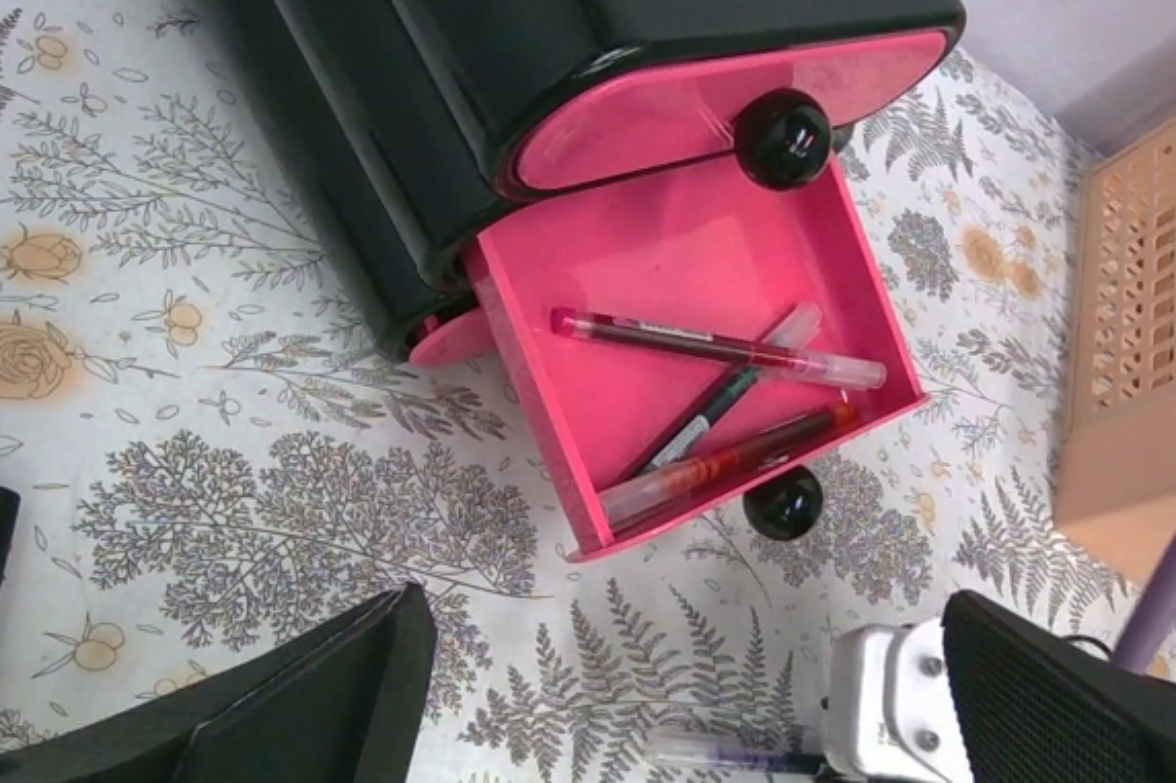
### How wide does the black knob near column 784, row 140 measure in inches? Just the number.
1.1

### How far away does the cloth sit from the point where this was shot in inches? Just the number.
11.7

